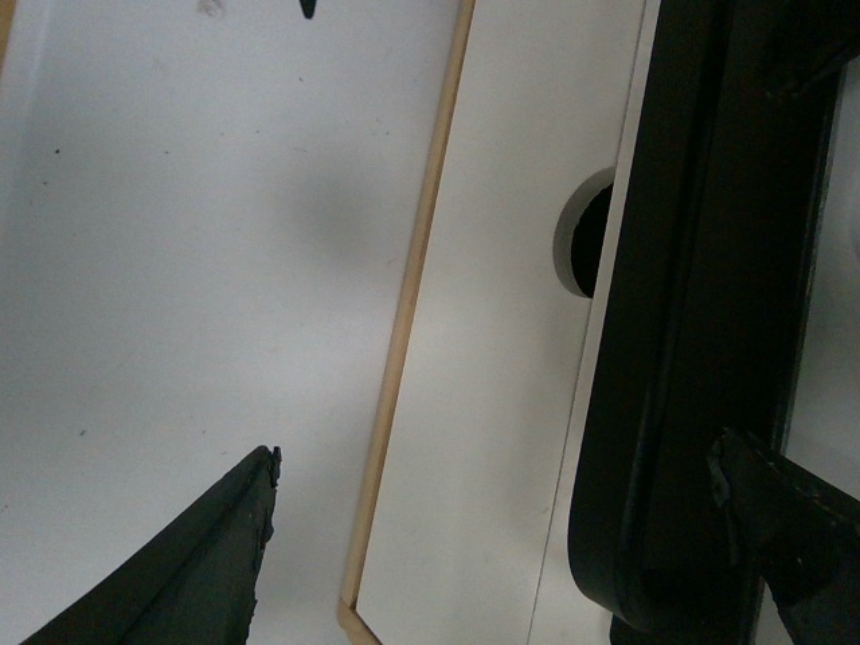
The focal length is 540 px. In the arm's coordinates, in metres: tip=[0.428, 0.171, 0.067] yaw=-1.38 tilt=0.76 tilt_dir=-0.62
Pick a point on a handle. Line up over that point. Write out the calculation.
Handle: at (672, 336)
Where the gripper would land: (233, 364)
Error right in the picture ~ 0.029 m
Error up in the picture ~ 0.022 m
Picture right, in the arm's axes = (cos(yaw), sin(yaw)) = (cos(-1.38), sin(-1.38)) = (0.190, -0.982)
Picture up, in the arm's axes = (-sin(yaw), cos(yaw)) = (0.982, 0.190)
Move = error right * picture right + error up * picture up = 0.029 * (0.190, -0.982) + 0.022 * (0.982, 0.190) = (0.027, -0.024) m
Target = tip + move = (0.428, 0.171) + (0.027, -0.024) = (0.455, 0.147) m
Length of the move = sqrt(0.027**2 + (-0.024)**2) = 0.036 m
Lined up before the move (within 0.02 m)? 0.036 >= 0.02, so no
